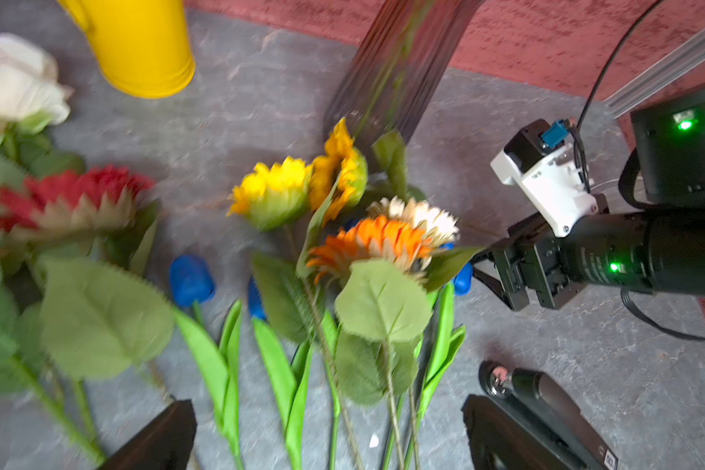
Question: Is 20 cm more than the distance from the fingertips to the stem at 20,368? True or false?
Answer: False.

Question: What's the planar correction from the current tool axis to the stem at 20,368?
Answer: Left: 21.7 cm; down: 6.9 cm.

